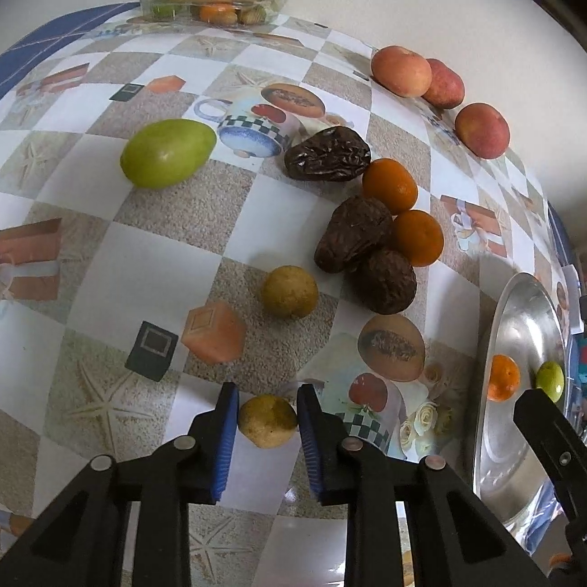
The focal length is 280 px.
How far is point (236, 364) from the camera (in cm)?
12.9
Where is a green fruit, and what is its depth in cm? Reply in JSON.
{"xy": [169, 152], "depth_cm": 11.0}
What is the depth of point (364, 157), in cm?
14.1
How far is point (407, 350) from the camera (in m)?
0.153
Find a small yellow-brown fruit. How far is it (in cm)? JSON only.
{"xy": [267, 421], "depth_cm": 11.1}
